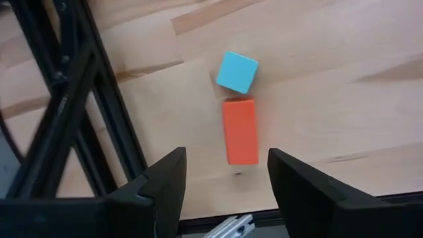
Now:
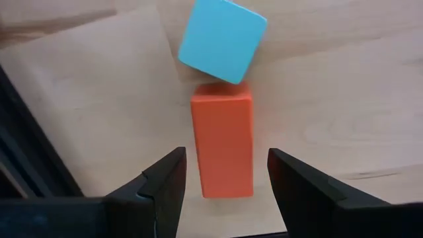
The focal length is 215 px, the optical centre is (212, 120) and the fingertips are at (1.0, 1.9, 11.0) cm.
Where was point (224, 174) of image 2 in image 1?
[240, 149]
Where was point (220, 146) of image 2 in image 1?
[237, 131]
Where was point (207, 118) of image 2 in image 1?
[230, 113]
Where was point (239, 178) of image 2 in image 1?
[249, 152]
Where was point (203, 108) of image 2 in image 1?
[228, 107]
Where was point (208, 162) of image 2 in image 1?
[231, 141]
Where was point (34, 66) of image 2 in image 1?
[136, 91]
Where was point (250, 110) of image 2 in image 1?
[253, 108]
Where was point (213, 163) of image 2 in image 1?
[234, 142]
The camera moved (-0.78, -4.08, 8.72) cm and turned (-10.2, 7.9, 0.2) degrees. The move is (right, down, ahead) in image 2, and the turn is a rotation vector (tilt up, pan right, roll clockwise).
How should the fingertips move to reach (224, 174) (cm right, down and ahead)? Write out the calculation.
Match in image 1: (240, 149)
Lens distortion: small
With the camera's turn undone = (240, 149) rotated by (10.2, -7.9, -0.2) degrees = (210, 110)
Parallax in y = 110 - 174 = -64 px
Pixels from centre = 110 - 120 = -10 px
Depth = (focal length × move down - pixels from centre × move ahead) / parallax = (215 × (-4.08) - (-10) × 8.72) / (-64) = (-877.2 - (-87.2)) / (-64) = -790 / (-64) = 12.3 cm
Right of the camera = (x - centre x) × depth / focal length = (224 - 212) × 12.3 / 215 = 0.7 cm
Down from the camera = (y - centre y) × depth / focal length = (174 - 120) × 12.3 / 215 = 3.1 cm
Offset = (right, down, depth) - fingertips = (0.7, 3.1, 12.3) - (1.0, 1.9, 11.0) = (-0.3, 1.2, 1.3) cm
Would the fingertips close on that exact spot? maybe
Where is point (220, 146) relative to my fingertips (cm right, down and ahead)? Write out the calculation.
Match in image 1: (237, 131)
Lens distortion: small
With the camera's turn undone = (237, 131) rotated by (10.2, -7.9, -0.2) degrees = (207, 93)
Parallax in y = 93 - 146 = -53 px
Pixels from centre = 93 - 120 = -27 px
Depth = (focal length × move down - pixels from centre × move ahead) / parallax = (215 × (-4.08) - (-27) × 8.72) / (-53) = (-877.2 - (-235.44)) / (-53) = -641.76 / (-53) = 12.1 cm
Right of the camera = (x - centre x) × depth / focal length = (220 - 212) × 12.1 / 215 = 0.5 cm
Down from the camera = (y - centre y) × depth / focal length = (146 - 120) × 12.1 / 215 = 1.5 cm
Offset = (right, down, depth) - fingertips = (0.5, 1.5, 12.1) - (1.0, 1.9, 11.0) = (-0.5, -0.4, 1.1) cm
Would the fingertips close on that exact spot? maybe
